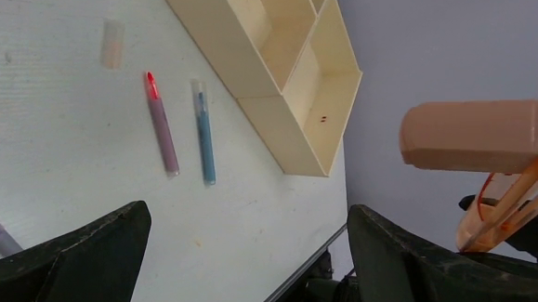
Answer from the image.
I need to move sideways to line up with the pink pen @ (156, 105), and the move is 9.7 centimeters left.
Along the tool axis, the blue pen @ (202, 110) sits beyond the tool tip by 23.0 centimeters.
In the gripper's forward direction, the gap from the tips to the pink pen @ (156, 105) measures 19.2 centimeters.
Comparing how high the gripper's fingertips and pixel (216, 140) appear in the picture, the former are lower.
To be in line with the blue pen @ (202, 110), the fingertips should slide 6.1 centimeters left.
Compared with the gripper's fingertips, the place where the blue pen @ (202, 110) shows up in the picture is higher.
